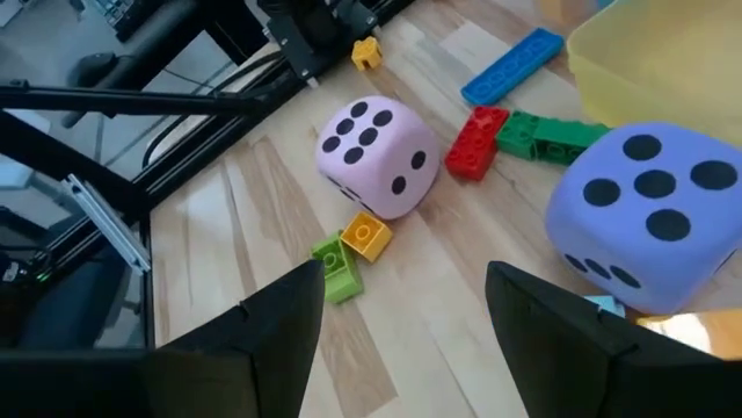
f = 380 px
[request] If we cropped this photo down to only its right half, would the long blue block located at 514,66 still be in it?
[reply] yes
[request] After rotating the picture a whole turn, is the green block located at 554,132 on the right or left of the pink die located at 380,157?
[reply] right
[request] If the photo is rotated 90 degrees clockwise, which ends up farther right: the green block located at 554,132 or the long blue block located at 514,66?
[reply] the long blue block
[request] Counting pixel columns from the left edge, does the green block located at 554,132 come after the middle column?
[reply] yes
[request] Relative to the long blue block located at 514,66, is the camera's pointing error a rightward one?
[reply] no
